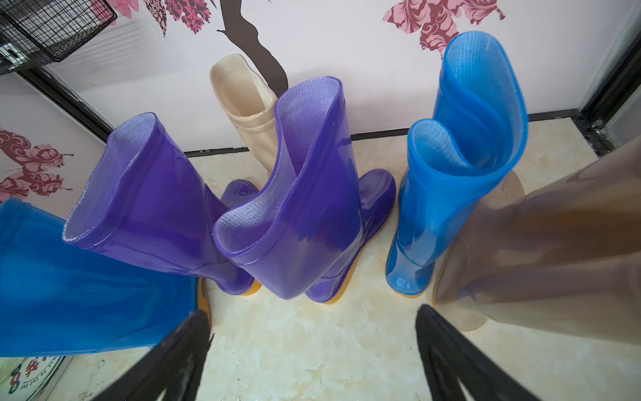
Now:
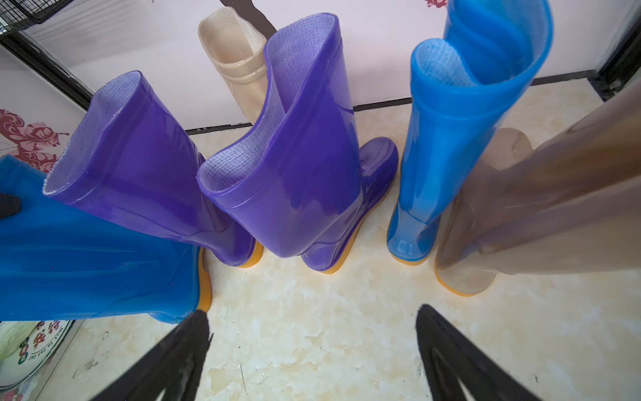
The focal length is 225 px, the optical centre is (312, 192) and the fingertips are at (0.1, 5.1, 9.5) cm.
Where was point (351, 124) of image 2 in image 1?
[350, 160]
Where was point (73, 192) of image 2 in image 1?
[92, 237]
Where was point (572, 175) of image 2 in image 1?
[558, 229]
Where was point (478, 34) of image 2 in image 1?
[466, 109]
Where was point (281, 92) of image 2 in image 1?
[290, 150]
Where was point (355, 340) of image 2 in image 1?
[355, 374]
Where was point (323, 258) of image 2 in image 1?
[324, 290]
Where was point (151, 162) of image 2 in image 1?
[163, 201]
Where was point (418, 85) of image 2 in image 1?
[414, 165]
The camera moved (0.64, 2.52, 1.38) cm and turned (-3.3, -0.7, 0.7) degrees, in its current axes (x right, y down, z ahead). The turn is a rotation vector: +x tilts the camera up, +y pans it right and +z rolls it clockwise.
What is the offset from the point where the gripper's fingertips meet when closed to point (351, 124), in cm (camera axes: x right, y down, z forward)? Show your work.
Same point in image 1: (350, 160)
Lens distortion: small, but non-square pixels can throw off triangulation
Estimated depth ≈ 20.5 cm
Right of the camera ≈ 3.6 cm
Down from the camera ≈ -5.8 cm
Offset = (right, down, depth) - fingertips = (3.6, -5.8, 20.5) - (0.1, 5.1, 9.5) = (3.5, -10.9, 11.0) cm
Between the fingers? no
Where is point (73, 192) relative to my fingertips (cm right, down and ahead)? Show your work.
Same point in image 1: (92, 237)
Lens distortion: small, but non-square pixels can throw off triangulation
Estimated depth ≈ 16.8 cm
Right of the camera = (x - centre x) * depth / focal length = (73 - 312) * 16.8 / 225 = -17.8 cm
Down from the camera = (y - centre y) * depth / focal length = (192 - 192) * 16.8 / 225 = 0.0 cm
Offset = (right, down, depth) - fingertips = (-17.8, 0.0, 16.8) - (0.1, 5.1, 9.5) = (-17.9, -5.1, 7.3) cm
Between the fingers? no
